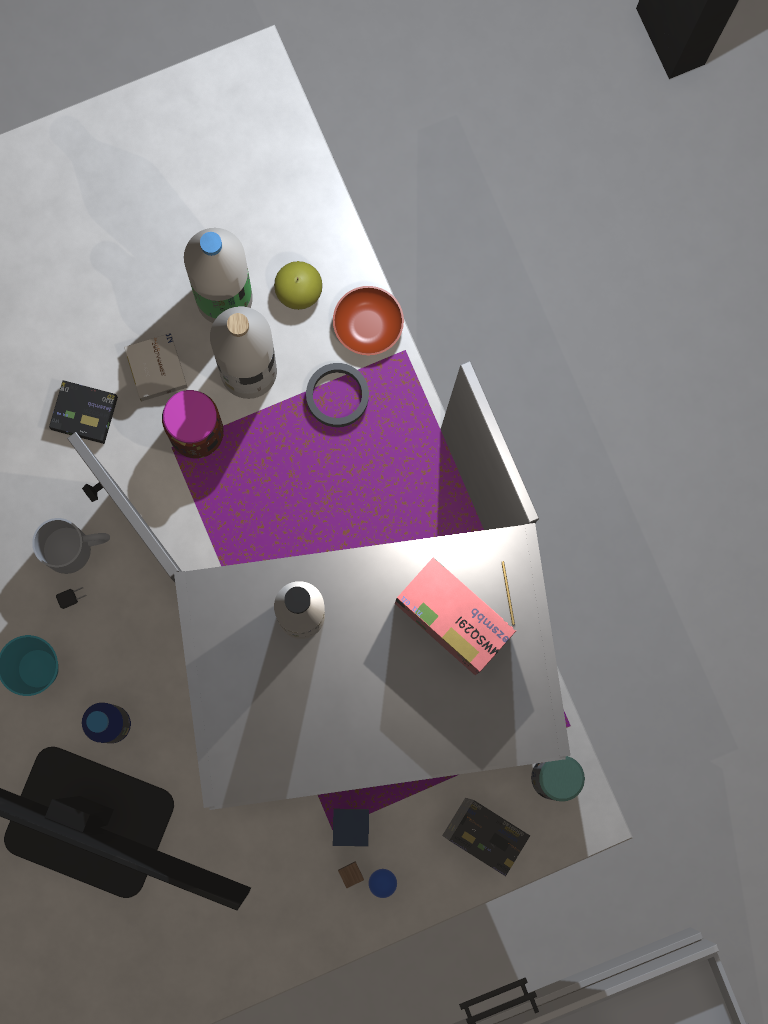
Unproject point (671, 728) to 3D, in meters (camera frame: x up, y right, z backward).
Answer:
(-0.436, 0.580, -3.709)

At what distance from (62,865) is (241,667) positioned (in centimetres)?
60.5

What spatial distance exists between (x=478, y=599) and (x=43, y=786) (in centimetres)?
85.0

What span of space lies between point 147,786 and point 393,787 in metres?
0.37

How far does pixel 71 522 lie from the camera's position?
2.72 meters

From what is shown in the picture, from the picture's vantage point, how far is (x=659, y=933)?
3.65 metres

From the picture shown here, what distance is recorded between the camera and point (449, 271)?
3825 millimetres

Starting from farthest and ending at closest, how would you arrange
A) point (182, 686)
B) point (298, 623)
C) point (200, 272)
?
point (182, 686), point (200, 272), point (298, 623)

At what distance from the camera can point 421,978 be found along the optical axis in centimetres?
363.1

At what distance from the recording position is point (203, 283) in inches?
103.33

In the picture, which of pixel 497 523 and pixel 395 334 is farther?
pixel 395 334

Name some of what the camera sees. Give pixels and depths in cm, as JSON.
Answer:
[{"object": "mug", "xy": [64, 545], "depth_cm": 280.2}]

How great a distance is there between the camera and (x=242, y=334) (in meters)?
2.55

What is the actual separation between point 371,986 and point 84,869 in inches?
42.03

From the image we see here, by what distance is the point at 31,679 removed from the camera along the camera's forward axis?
2.77 m

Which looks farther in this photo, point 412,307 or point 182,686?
point 412,307

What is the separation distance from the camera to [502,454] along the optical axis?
2365 millimetres

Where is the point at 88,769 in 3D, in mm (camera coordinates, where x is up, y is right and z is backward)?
(-385, -442, -2752)
